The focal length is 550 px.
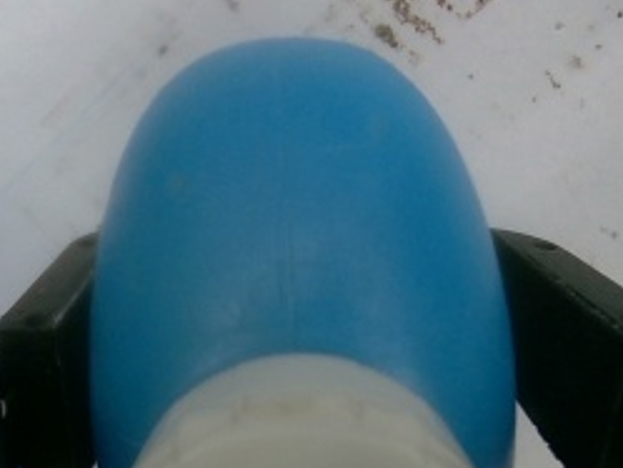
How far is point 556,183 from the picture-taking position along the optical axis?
0.737ft

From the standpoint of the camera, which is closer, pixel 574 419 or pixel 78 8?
pixel 574 419

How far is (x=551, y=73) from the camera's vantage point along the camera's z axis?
0.218 m

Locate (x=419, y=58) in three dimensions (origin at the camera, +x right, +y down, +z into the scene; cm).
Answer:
(4.1, -6.7, 21.5)

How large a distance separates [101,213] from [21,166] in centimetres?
3.8

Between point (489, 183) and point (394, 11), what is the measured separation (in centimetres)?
7.6

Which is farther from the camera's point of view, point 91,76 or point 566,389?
point 91,76

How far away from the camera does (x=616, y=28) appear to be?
0.217 m

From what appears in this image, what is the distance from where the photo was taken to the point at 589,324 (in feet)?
0.261

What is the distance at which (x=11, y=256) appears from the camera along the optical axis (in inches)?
8.56

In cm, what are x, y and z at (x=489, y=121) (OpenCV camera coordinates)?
(6.8, -4.4, 22.0)

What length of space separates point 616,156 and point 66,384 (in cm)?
22.1

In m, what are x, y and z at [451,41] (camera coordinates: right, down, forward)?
(0.053, -0.073, 0.214)

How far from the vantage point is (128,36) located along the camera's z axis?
20.7 cm

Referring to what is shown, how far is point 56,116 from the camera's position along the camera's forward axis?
21.0 cm

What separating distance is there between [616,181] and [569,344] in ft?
0.548

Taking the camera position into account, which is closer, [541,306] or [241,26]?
[541,306]

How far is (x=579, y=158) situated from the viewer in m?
0.224

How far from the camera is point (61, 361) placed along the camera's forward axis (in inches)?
2.69

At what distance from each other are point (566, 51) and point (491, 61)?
0.092 ft

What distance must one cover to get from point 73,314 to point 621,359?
0.074m
